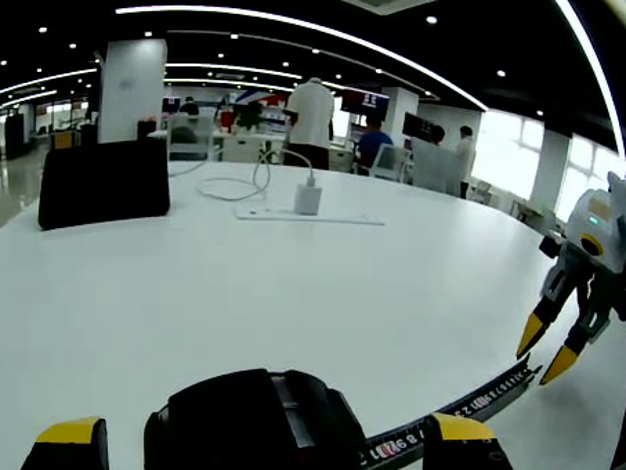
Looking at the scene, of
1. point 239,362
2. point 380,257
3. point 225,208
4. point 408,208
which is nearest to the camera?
point 239,362

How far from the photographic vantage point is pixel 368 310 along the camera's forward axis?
0.940 ft

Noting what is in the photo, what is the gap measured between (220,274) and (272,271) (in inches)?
2.32

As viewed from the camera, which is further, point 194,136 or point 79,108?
point 79,108

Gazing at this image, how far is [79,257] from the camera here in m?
0.266

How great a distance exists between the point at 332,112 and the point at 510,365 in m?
3.426

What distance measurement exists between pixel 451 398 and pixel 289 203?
1.546 ft

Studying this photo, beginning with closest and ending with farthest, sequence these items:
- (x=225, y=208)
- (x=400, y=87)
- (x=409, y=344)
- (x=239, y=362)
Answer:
(x=239, y=362), (x=409, y=344), (x=225, y=208), (x=400, y=87)

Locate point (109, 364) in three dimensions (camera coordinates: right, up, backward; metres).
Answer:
(-0.141, -0.086, -0.154)

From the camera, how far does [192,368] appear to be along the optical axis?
174mm

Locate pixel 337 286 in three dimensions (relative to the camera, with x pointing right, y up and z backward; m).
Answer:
(0.028, -0.057, -0.320)

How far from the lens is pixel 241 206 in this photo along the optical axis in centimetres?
51.8

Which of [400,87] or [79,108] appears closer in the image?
[79,108]

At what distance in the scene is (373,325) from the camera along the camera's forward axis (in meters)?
0.264

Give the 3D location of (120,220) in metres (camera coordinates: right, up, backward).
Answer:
(-0.294, 0.032, -0.387)

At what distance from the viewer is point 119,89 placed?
4023mm

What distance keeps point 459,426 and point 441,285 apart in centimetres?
32.2

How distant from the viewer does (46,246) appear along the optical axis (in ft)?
0.894

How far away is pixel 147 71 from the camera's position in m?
4.202

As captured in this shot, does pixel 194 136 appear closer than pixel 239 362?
No

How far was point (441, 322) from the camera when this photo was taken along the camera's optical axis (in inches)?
11.38

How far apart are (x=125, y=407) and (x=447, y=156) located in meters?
1.894

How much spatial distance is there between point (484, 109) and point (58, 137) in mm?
8728
